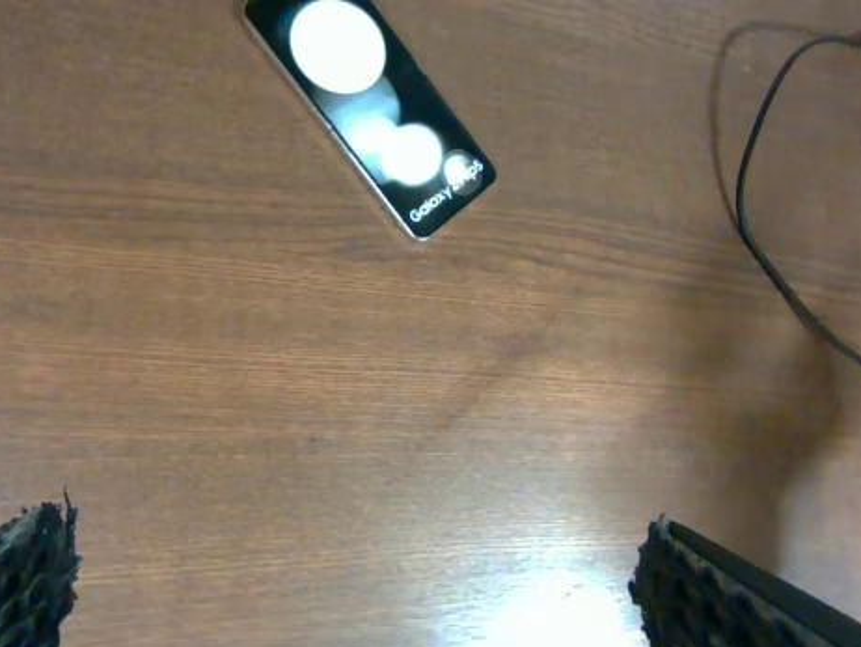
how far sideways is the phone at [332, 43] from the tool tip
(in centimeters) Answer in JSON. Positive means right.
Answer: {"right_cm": -2.1}
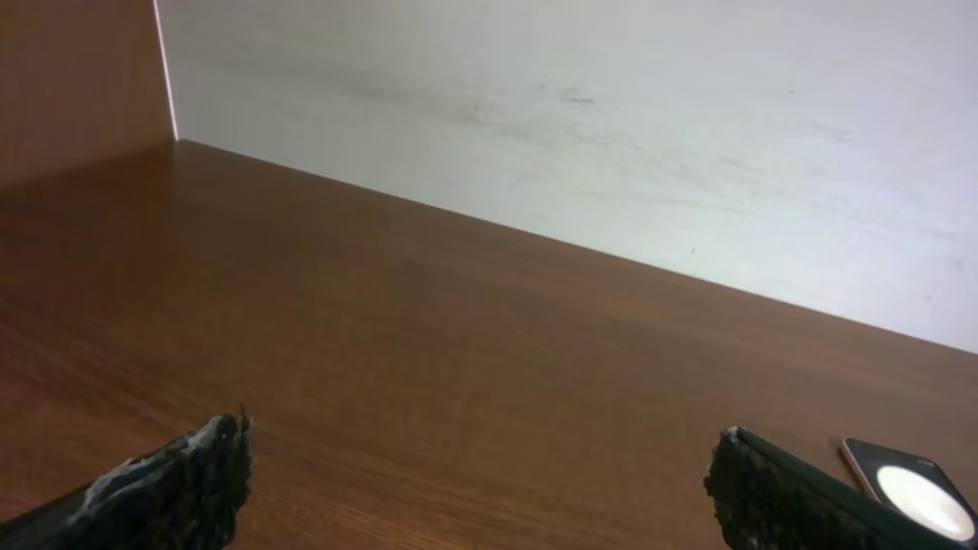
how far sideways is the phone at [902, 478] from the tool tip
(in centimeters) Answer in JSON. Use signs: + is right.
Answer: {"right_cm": 30.3}
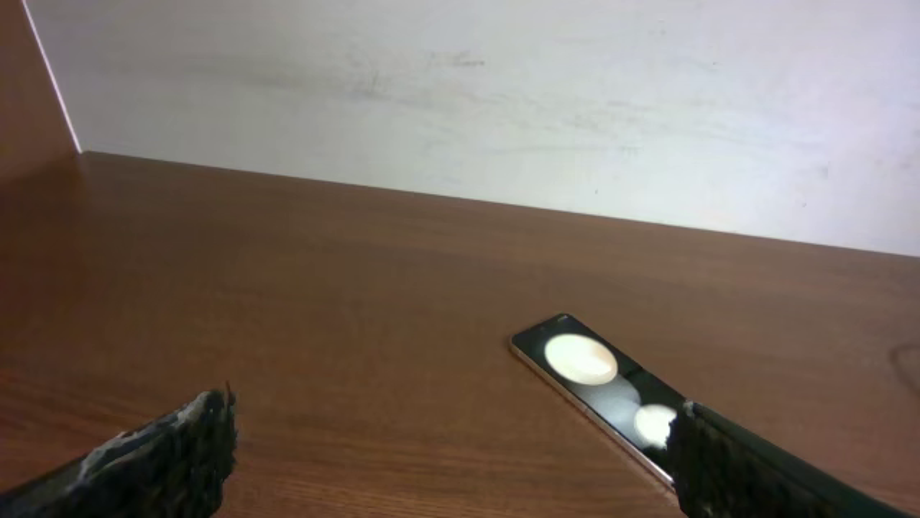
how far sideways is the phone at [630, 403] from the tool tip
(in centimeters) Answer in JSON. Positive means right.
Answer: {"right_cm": 12.1}
